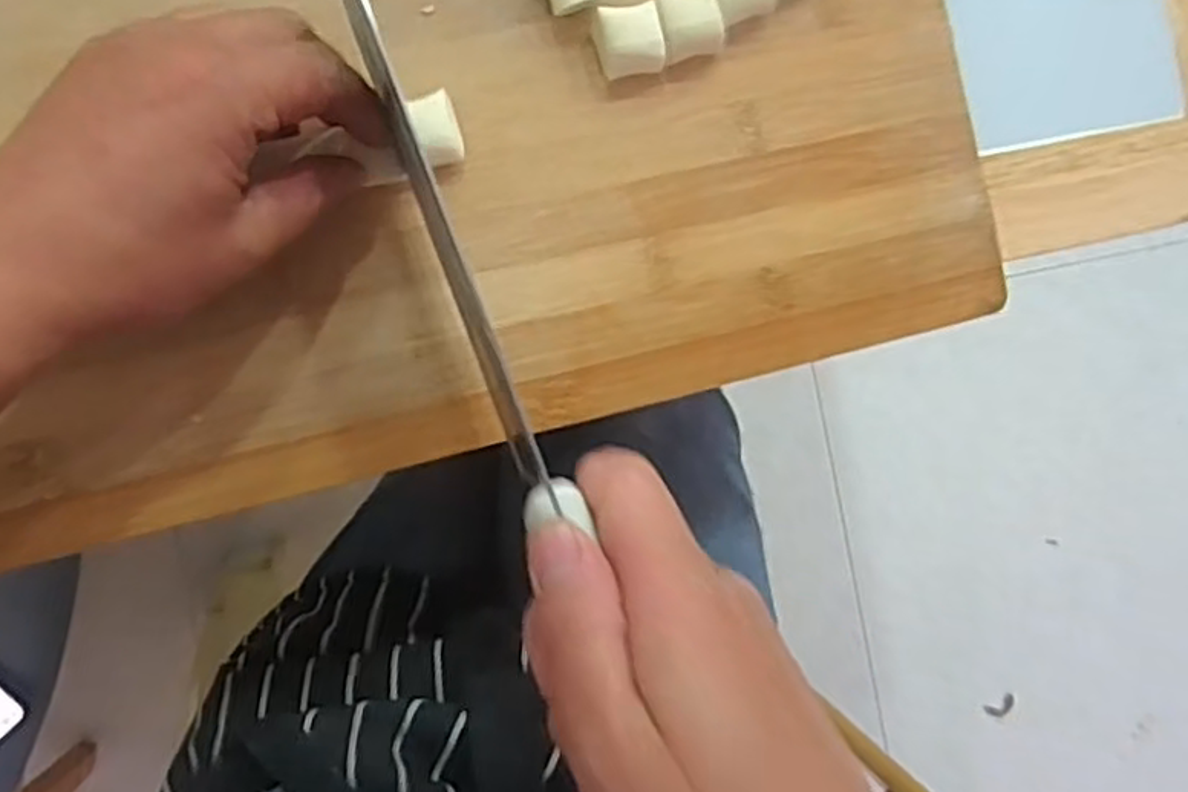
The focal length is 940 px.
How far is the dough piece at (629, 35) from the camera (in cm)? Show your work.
Edge pixels: (601, 6), (615, 81)
Actual span ≈ 2.9 cm
Apparent span = √((615 − 601)² + (81 − 6)²) = 76 px
Depth = focal length × actual span / apparent span = 940 × 2.9 / 76 = 35.9 cm
